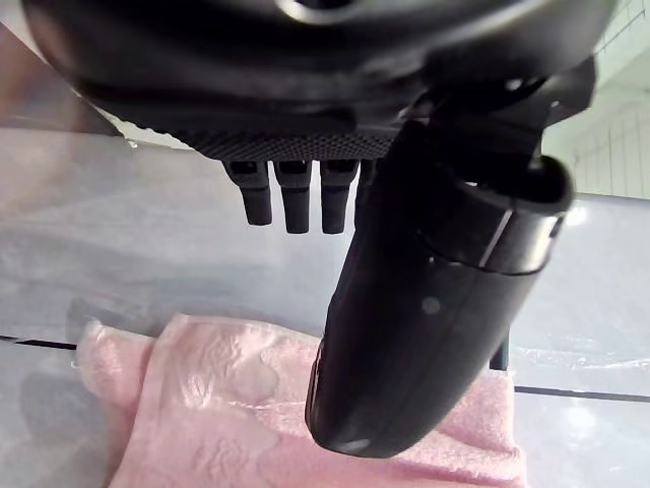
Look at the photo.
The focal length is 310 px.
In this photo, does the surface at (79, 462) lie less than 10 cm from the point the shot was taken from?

no

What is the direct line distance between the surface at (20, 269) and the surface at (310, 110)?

39.1 cm

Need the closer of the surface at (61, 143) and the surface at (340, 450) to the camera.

the surface at (340, 450)

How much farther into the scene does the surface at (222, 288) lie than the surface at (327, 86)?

24.9 cm

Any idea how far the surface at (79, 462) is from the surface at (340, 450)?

32.9 cm

